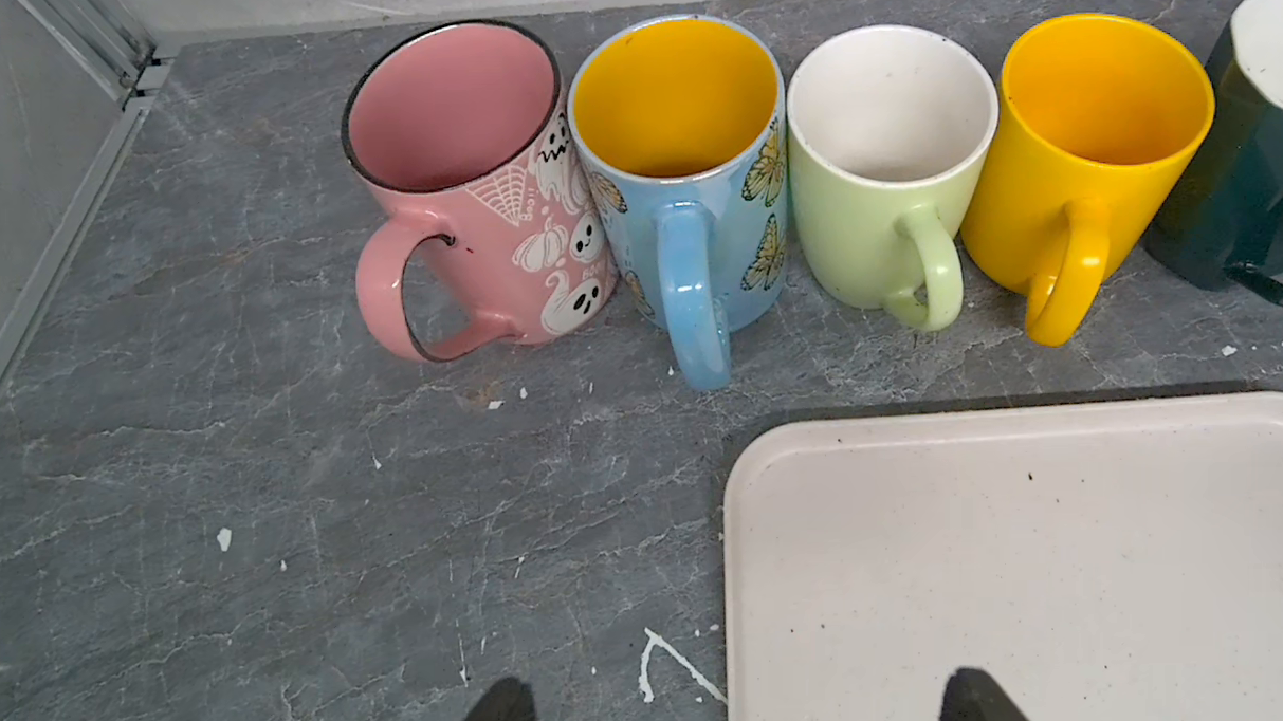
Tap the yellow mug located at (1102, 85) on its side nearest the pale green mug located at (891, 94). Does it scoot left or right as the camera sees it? right
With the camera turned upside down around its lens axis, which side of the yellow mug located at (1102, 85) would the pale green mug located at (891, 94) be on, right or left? right
